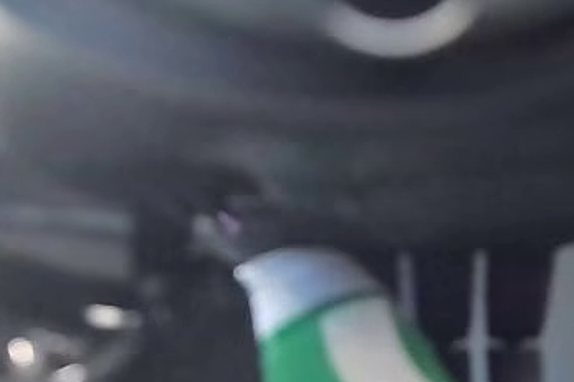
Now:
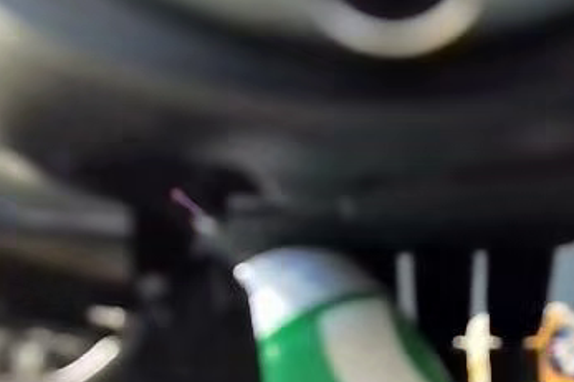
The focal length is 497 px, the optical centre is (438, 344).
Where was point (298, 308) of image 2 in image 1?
moved
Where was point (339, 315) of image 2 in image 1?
moved
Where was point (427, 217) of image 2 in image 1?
on the gripper
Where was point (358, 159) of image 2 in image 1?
on the gripper
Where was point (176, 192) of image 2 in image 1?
on the gripper
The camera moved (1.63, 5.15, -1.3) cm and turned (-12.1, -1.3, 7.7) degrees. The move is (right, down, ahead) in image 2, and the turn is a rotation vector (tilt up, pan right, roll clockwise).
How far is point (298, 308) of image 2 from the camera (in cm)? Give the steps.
In image 1: it moved, so can't triangulate
Depth ≈ 8.2 cm
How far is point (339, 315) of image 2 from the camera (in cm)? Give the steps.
In image 1: it moved, so can't triangulate
Depth ≈ 8.2 cm
